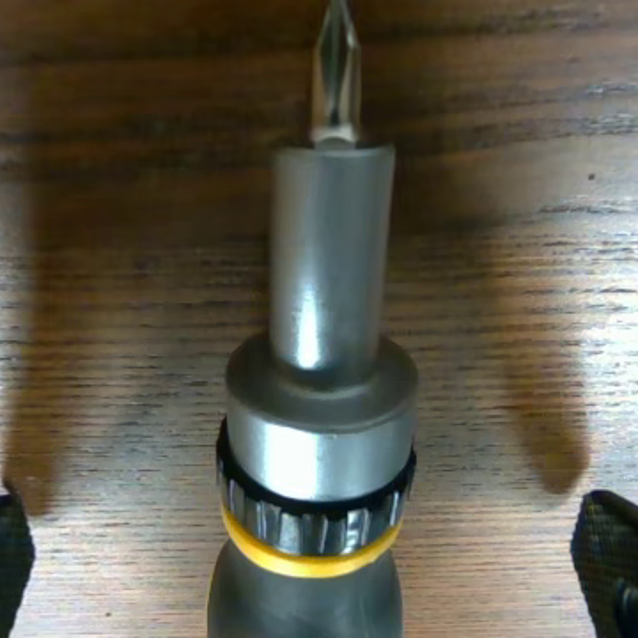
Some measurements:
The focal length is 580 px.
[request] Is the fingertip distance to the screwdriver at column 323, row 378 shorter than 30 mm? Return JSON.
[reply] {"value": false}
